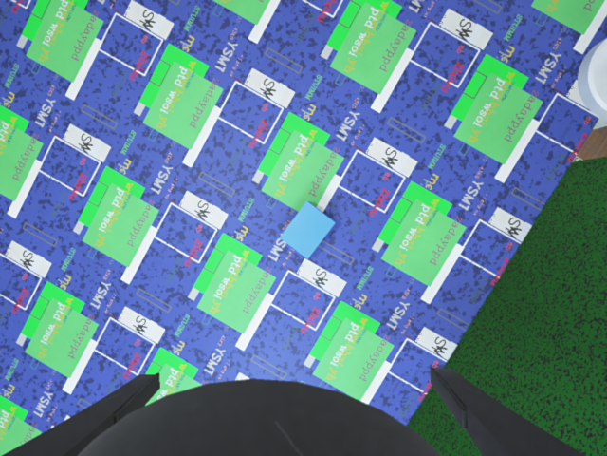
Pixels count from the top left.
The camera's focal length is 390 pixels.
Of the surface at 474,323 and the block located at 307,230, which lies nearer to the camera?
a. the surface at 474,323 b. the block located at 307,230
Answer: b.
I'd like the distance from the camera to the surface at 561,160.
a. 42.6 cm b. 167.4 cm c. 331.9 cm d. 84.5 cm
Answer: a.
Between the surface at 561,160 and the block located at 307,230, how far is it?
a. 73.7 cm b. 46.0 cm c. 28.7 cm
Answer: c.
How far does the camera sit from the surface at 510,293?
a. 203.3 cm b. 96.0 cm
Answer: b.
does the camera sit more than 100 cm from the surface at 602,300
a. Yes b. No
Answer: b.
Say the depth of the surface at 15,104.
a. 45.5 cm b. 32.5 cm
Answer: a.
